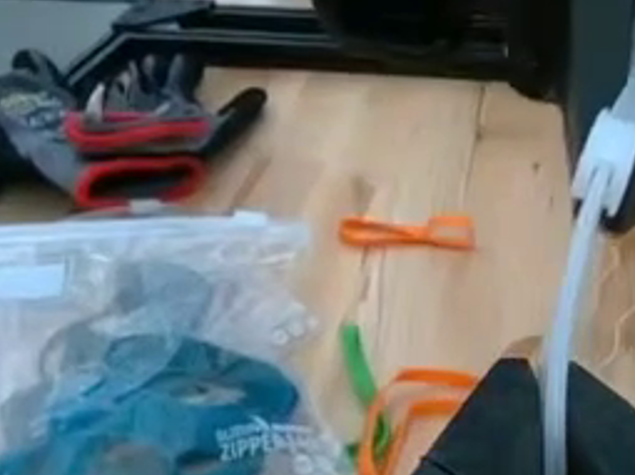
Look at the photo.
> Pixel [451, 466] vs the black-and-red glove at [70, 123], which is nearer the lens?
pixel [451, 466]
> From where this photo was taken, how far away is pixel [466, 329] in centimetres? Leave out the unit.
37.5
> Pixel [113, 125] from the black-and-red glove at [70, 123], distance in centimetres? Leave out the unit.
2.1
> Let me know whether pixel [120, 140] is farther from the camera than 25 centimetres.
Yes
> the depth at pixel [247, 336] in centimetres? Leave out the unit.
36.3
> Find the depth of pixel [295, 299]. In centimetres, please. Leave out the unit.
40.0
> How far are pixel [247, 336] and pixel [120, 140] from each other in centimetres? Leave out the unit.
14.9
